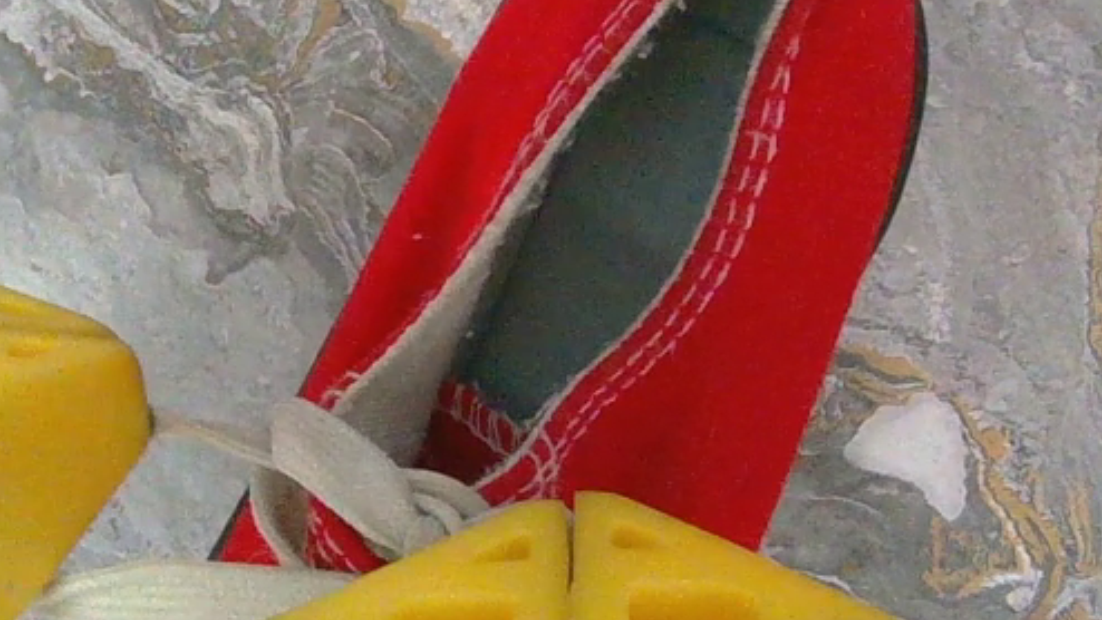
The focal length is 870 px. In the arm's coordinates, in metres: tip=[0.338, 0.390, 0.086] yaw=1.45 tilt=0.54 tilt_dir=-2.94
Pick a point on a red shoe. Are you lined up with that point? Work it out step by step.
Red shoe: pixel (610, 279)
Where the gripper would land: (590, 510)
Offset right in the picture ≈ 0.004 m
Offset up in the picture ≈ 0.028 m
Picture right, in the arm's axes = (cos(yaw), sin(yaw)) = (cos(1.45), sin(1.45)) = (0.121, 0.993)
Picture up, in the arm's axes = (-sin(yaw), cos(yaw)) = (-0.993, 0.121)
Move = offset right × picture right + offset up × picture up = 0.004 × (0.121, 0.993) + 0.028 × (-0.993, 0.121) = (-0.027, 0.007) m
New position = tip + move = (0.338, 0.390) + (-0.027, 0.007) = (0.311, 0.397) m
Length of the move = √((-0.027)² + 0.007²) = 0.028 m
Lined up (within 0.02 m)? 0.028 ≥ 0.02, so no
